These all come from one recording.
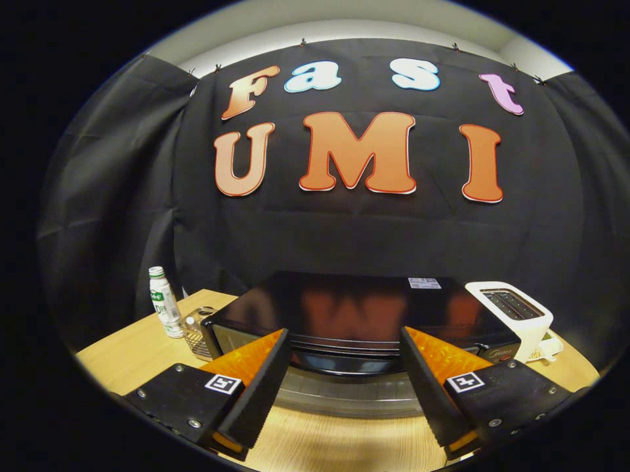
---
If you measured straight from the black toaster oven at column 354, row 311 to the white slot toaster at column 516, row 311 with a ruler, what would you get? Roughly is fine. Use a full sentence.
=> Between the black toaster oven at column 354, row 311 and the white slot toaster at column 516, row 311, the distance is 27 centimeters.
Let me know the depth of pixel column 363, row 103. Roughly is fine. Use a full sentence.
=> Pixel column 363, row 103 has a depth from the camera of 56 centimeters.
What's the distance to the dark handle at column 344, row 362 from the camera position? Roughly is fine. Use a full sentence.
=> The depth of the dark handle at column 344, row 362 is 13 centimeters.
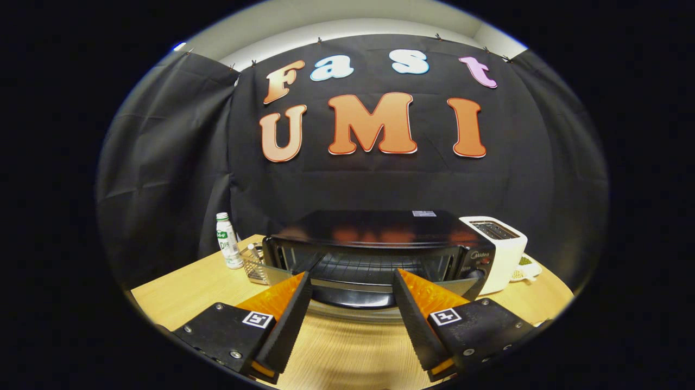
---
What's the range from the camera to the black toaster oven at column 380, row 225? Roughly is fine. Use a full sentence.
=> The distance between the lens and the black toaster oven at column 380, row 225 is 27 centimeters.
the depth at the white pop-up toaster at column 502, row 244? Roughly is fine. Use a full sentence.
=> The estimated depth of the white pop-up toaster at column 502, row 244 from the camera is 22 centimeters.
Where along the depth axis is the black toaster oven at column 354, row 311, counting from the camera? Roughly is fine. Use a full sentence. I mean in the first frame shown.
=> Seen from the camera, the black toaster oven at column 354, row 311 lies at a depth of 21 centimeters.
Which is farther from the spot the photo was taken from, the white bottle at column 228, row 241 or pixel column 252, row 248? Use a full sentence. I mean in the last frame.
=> Ranking the white bottle at column 228, row 241 and pixel column 252, row 248 by depth, the farther comes out as the white bottle at column 228, row 241.
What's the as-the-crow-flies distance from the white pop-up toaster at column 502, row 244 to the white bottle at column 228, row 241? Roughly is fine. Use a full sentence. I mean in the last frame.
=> Between the white pop-up toaster at column 502, row 244 and the white bottle at column 228, row 241, the distance is 60 centimeters.
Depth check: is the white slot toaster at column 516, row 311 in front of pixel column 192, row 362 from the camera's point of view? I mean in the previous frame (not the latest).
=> Yes.
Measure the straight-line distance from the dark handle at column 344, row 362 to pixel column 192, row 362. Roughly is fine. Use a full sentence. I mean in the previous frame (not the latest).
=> Taking depth into account, the dark handle at column 344, row 362 and pixel column 192, row 362 are 34 centimeters apart.
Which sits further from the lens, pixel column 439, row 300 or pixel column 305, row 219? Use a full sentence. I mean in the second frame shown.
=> Out of pixel column 305, row 219 and pixel column 439, row 300, the one further from the camera is pixel column 305, row 219.
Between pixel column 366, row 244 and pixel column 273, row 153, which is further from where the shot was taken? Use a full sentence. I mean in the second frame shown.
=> When pixel column 273, row 153 and pixel column 366, row 244 are compared by camera distance, the farther is pixel column 273, row 153.
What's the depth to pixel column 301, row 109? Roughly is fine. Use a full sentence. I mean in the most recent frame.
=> The estimated depth of pixel column 301, row 109 from the camera is 69 centimeters.
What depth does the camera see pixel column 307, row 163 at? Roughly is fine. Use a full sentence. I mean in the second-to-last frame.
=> The distance from the camera to pixel column 307, row 163 is 63 centimeters.
